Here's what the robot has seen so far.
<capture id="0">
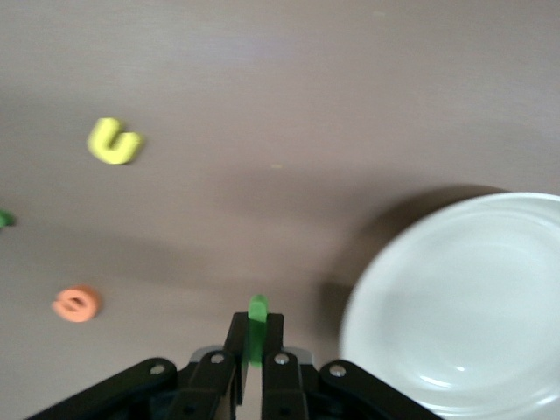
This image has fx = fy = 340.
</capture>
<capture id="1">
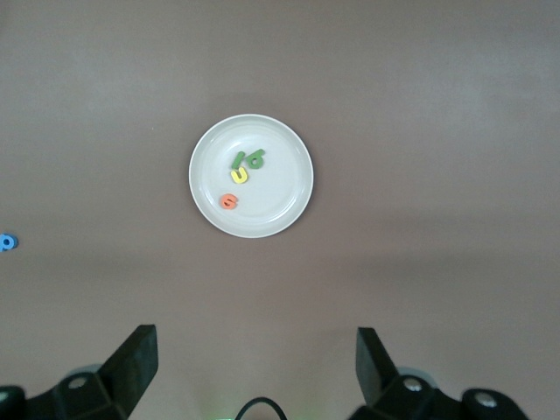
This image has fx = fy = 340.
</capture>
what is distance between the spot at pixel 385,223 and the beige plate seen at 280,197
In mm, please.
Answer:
roughly 188 mm
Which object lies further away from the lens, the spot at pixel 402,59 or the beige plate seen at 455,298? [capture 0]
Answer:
That's the beige plate seen at 455,298.
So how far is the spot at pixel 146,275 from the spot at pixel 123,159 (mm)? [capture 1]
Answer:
About 205 mm.
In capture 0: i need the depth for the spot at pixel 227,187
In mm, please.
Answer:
Its depth is about 217 mm.
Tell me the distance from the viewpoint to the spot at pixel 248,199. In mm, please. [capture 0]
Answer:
Around 219 mm.
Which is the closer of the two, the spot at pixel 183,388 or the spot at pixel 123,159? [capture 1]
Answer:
Pretty sure it's the spot at pixel 123,159.
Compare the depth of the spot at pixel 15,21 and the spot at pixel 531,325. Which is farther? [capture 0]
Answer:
Farther: the spot at pixel 531,325
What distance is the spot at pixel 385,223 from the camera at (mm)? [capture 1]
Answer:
It's about 585 mm away.
